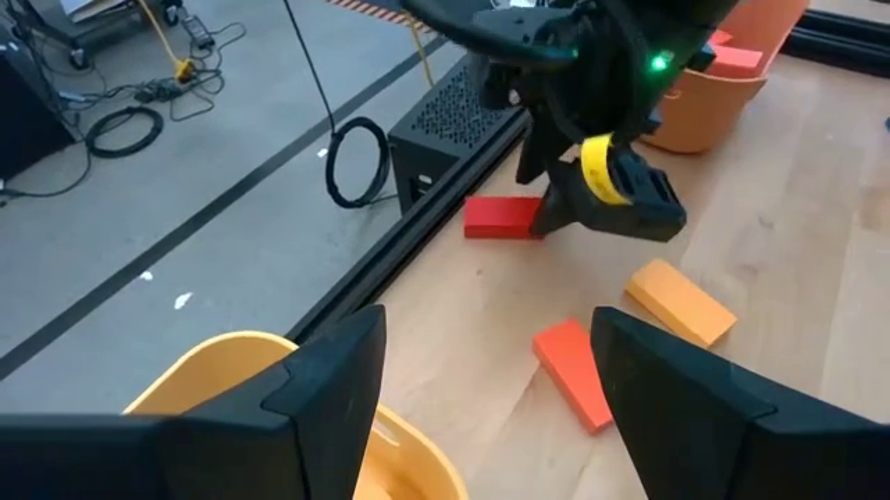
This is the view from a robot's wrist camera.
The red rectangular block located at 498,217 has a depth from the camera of 32.5 centimetres.
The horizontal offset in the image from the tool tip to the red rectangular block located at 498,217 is 2.5 centimetres right.
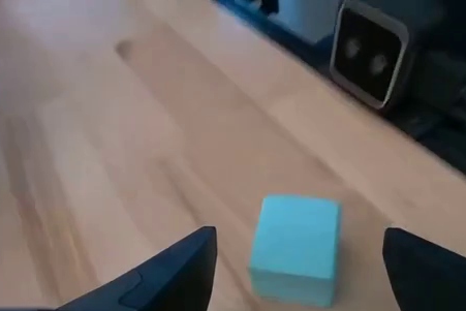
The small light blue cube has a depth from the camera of 11.7 centimetres.
